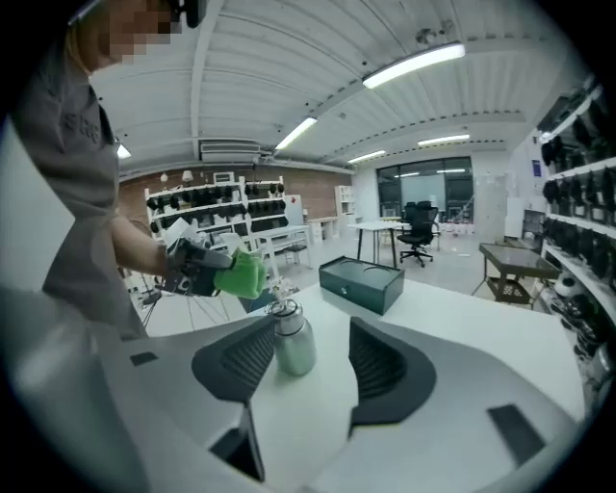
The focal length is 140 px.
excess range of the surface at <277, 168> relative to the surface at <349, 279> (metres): 3.55
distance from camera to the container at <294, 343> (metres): 0.19
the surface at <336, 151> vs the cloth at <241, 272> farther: surface at <336, 151>
